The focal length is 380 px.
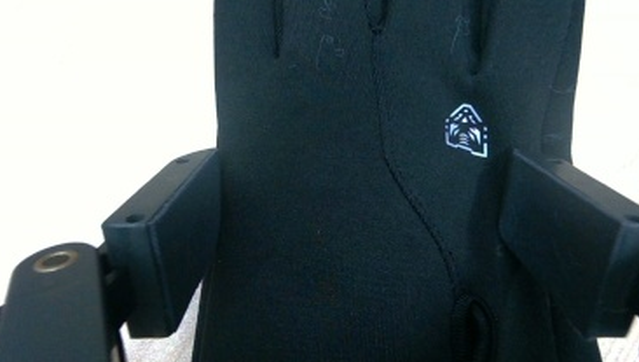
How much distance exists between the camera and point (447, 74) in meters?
0.100

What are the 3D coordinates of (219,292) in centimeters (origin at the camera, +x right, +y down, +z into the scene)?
(-2.4, 2.7, 9.2)

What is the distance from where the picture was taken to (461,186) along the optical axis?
3.77 inches

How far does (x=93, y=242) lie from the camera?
0.109 metres

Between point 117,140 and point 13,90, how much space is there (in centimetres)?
3.8

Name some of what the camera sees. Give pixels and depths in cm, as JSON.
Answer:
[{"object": "glove", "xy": [351, 102], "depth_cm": 10.0}]

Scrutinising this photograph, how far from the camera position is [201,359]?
8.9cm

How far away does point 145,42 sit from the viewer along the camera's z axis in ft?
0.411

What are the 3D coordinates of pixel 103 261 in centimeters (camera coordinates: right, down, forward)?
(-3.9, 1.4, 7.0)

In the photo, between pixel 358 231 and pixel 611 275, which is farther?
pixel 358 231

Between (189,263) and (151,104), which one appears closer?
(189,263)

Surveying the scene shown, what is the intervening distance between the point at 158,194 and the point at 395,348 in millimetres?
62

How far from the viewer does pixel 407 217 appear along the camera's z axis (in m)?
0.094

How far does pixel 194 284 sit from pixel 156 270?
1.5cm

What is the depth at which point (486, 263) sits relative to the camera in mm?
92

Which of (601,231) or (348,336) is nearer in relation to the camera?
(601,231)

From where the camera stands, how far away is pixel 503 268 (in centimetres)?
9.1

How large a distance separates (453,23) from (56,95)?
121mm
